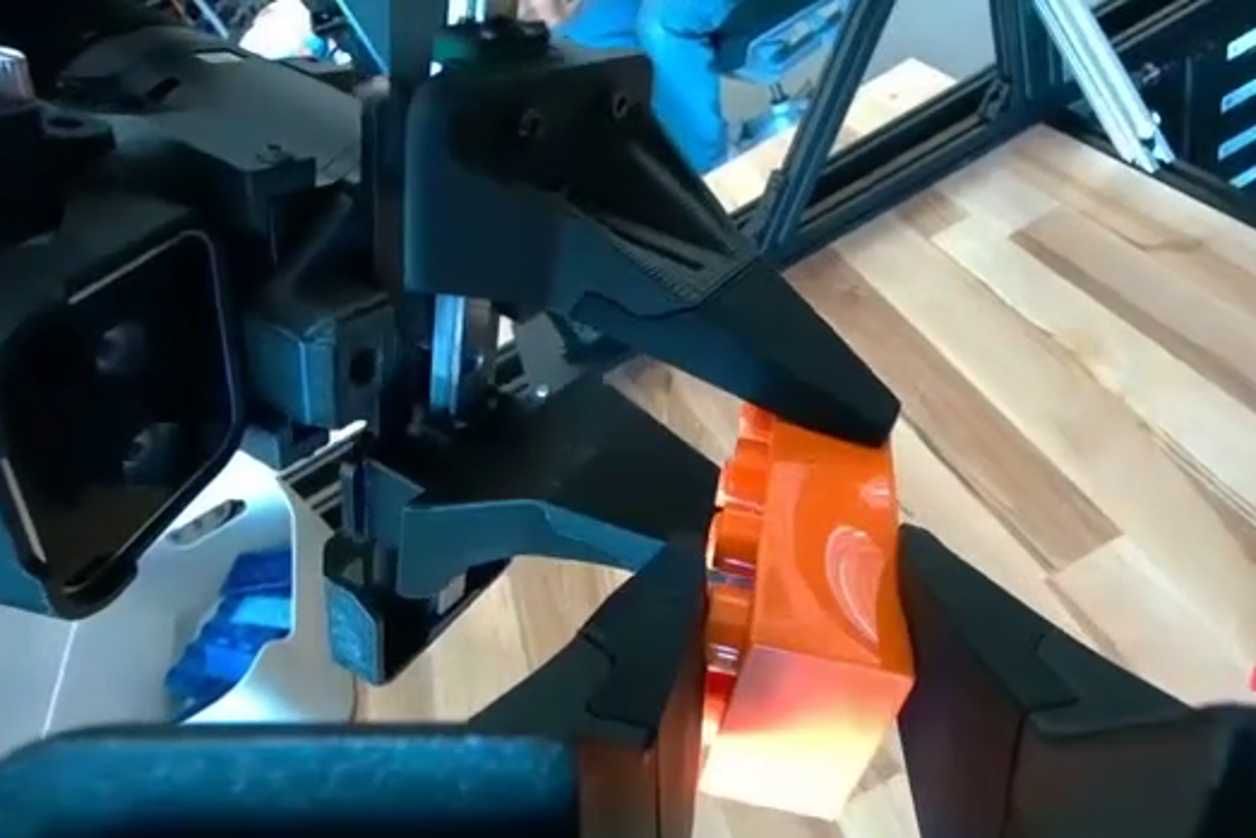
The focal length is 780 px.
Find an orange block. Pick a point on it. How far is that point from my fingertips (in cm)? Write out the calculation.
Where the fingertips would meet: at (795, 575), depth: about 11.0 cm
Orange block: at (810, 671), depth: about 8.7 cm
Ahead = object depth - fingertip depth = 8.7 - 11.0 = -2.3 cm
Right of the fingertips: about 0.0 cm
Down from the fingertips: about 0.7 cm
Total distance = sqrt(ahead^2 + right^2 + down^2) = sqrt((-2.3)^2 + 0.0^2 + 0.7^2) = 2.4 cm
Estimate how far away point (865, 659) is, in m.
0.087
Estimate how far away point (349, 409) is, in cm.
13.5
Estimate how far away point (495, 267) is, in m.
0.130
